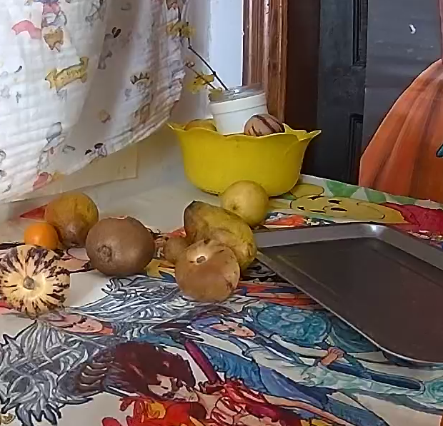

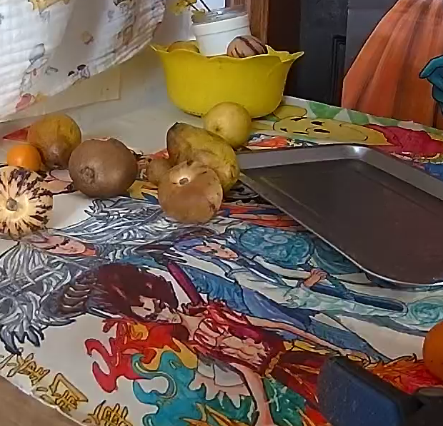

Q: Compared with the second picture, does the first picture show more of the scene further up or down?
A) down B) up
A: B) up
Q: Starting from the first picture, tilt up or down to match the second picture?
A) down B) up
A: A) down
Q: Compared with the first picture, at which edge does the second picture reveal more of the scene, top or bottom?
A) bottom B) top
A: A) bottom
